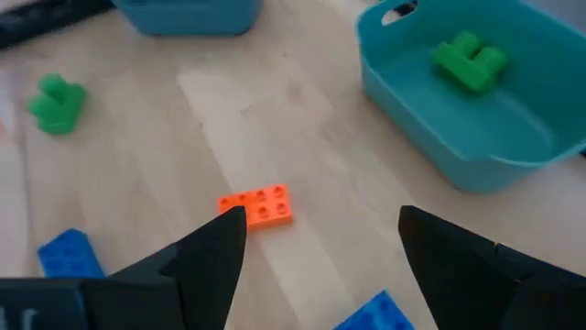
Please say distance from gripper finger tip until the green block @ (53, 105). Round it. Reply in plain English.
Approximately 14 inches.
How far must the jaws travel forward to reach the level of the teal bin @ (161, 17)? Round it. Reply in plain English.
Estimated 13 inches.
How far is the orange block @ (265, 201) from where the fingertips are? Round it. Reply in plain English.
Around 6 inches to the orange block @ (265, 201).
